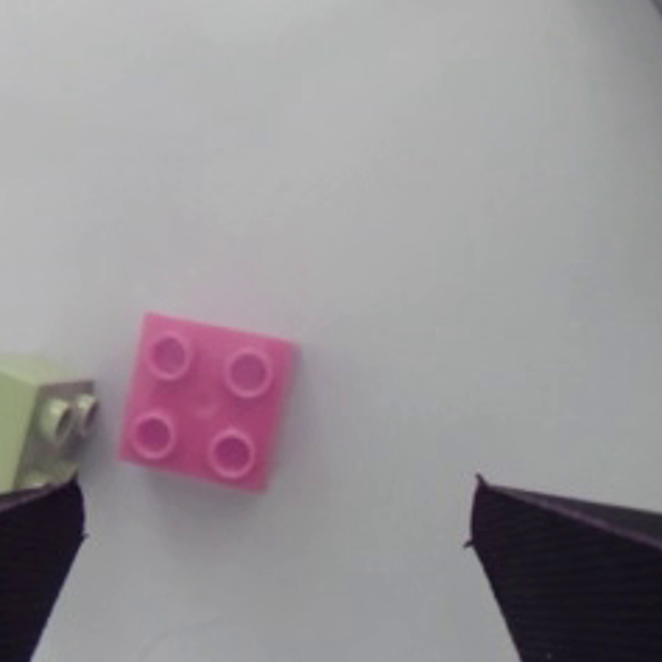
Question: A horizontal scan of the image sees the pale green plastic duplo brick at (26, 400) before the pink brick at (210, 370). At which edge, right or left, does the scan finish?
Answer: right

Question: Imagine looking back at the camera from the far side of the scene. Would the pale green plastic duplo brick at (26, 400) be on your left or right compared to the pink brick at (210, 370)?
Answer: right

